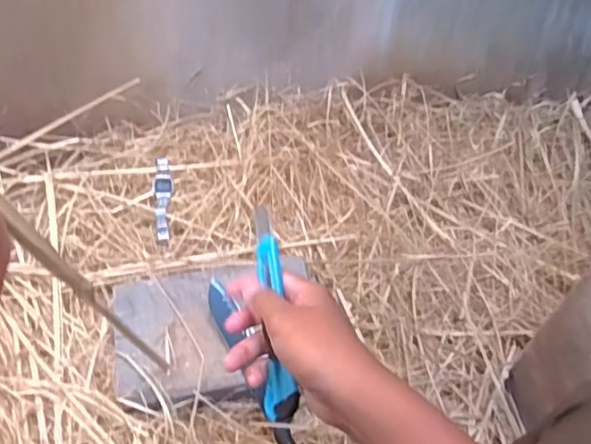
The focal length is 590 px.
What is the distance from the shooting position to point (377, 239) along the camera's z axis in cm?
95.8

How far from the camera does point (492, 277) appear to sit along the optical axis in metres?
0.943

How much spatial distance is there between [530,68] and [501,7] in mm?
175

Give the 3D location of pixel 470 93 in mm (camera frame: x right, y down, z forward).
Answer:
(347, -254, 1203)

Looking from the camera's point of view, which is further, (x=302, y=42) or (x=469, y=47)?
(x=469, y=47)

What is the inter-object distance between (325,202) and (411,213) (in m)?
0.144

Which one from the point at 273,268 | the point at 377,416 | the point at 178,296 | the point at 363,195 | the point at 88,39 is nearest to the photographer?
the point at 377,416

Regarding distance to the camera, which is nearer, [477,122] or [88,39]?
[88,39]

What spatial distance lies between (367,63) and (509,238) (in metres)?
0.396

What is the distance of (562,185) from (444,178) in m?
0.238

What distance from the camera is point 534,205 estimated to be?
1.094m

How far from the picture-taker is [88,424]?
69.8 cm

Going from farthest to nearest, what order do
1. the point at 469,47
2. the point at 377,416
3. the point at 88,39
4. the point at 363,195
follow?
the point at 469,47, the point at 363,195, the point at 88,39, the point at 377,416

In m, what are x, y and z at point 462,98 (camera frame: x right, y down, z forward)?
(0.330, -0.245, 1.200)

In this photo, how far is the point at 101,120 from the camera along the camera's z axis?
103.7 centimetres

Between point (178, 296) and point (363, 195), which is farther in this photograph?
point (363, 195)

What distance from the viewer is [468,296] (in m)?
0.919

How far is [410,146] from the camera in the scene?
3.620 ft

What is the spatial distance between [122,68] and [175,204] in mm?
238

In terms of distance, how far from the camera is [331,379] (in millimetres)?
385

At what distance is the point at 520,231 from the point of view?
1.033 meters

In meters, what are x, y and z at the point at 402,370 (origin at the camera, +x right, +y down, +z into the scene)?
(0.156, 0.215, 0.864)

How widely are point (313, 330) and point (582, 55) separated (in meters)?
1.073
